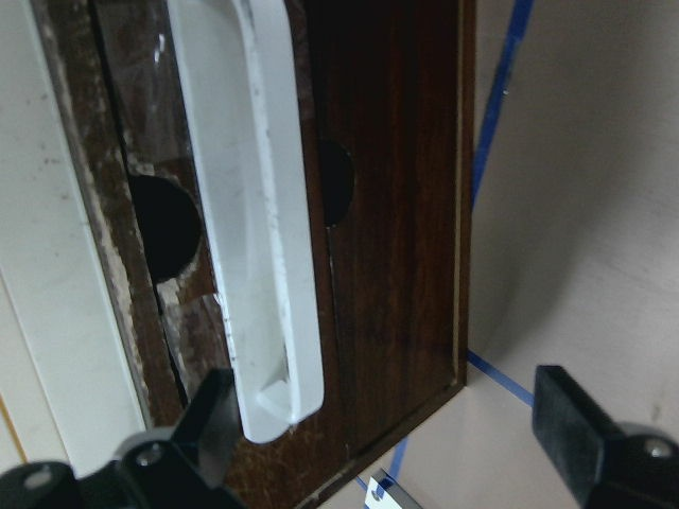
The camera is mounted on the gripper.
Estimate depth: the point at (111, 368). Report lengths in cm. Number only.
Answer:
17.4
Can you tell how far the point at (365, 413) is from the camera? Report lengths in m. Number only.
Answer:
0.274
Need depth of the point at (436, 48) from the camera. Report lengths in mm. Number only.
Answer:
242
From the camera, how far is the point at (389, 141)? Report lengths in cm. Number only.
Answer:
23.6
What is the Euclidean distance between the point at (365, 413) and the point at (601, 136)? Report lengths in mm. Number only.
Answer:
185
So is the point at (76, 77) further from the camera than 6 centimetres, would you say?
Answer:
yep
